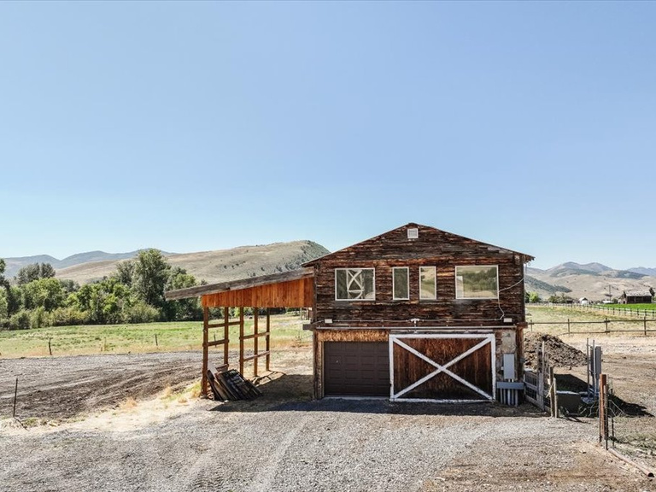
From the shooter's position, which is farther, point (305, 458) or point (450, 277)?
point (450, 277)

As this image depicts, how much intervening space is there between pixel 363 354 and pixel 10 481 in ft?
45.4

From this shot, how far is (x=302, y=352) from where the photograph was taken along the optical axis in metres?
41.4

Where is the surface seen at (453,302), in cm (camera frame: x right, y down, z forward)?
(536, 243, 2227)

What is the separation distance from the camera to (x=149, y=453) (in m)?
15.3

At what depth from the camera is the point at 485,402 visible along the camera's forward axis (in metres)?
21.3

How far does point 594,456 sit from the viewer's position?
13269 mm

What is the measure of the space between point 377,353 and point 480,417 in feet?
18.0

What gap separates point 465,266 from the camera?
22.3 metres

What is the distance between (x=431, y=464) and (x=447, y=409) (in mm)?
7151

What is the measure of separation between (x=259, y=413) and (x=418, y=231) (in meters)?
10.0

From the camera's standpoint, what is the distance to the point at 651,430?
16139 millimetres

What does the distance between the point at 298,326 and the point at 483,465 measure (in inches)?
2221

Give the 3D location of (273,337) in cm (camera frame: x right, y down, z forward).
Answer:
(-558, 948, 5350)

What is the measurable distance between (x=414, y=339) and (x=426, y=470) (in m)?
9.41

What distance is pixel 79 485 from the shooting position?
12.8 meters

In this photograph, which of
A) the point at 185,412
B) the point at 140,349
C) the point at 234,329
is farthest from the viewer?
the point at 234,329

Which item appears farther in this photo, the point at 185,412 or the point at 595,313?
the point at 595,313

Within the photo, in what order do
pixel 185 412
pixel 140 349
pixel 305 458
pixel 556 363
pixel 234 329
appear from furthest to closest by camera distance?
pixel 234 329, pixel 140 349, pixel 556 363, pixel 185 412, pixel 305 458

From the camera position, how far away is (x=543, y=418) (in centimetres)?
1813

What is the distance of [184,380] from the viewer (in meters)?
28.2

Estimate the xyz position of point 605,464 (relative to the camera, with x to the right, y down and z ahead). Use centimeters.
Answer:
(666, 526, 1265)

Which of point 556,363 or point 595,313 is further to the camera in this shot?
point 595,313
